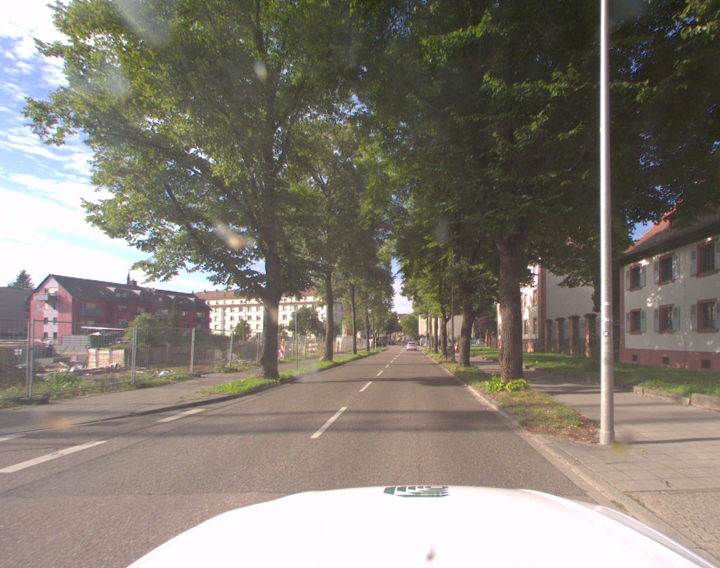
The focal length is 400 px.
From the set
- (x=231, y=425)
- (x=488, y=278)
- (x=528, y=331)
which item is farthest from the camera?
(x=528, y=331)

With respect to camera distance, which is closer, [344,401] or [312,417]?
[312,417]

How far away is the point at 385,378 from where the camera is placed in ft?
56.2

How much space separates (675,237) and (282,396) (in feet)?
71.9

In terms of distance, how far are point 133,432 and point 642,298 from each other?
2789 cm

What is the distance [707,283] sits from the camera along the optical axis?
59.8 feet

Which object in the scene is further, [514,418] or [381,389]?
[381,389]

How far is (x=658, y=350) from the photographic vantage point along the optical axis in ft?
71.2

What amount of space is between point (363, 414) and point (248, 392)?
564 centimetres

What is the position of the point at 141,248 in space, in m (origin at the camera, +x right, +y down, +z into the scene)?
(-7.55, -1.12, 15.40)

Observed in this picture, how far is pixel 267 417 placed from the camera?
848 centimetres

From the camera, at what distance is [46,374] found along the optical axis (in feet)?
51.6

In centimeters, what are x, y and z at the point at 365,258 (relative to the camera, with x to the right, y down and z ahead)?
(55, -176, 2960)

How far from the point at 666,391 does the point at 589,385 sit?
133 inches

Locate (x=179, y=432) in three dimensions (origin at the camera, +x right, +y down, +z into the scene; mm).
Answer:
(-3139, 2619, 7193)

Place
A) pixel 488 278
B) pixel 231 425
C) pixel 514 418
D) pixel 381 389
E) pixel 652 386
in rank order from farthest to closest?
pixel 488 278 > pixel 381 389 > pixel 652 386 > pixel 231 425 > pixel 514 418

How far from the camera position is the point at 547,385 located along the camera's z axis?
12.1m

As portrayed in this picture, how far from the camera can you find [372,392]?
11.8m

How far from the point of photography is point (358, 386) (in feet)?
45.0

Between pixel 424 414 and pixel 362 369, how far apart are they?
15.6 m

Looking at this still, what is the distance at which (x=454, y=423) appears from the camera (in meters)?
7.12

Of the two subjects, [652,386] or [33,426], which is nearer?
[33,426]

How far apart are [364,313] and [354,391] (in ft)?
127
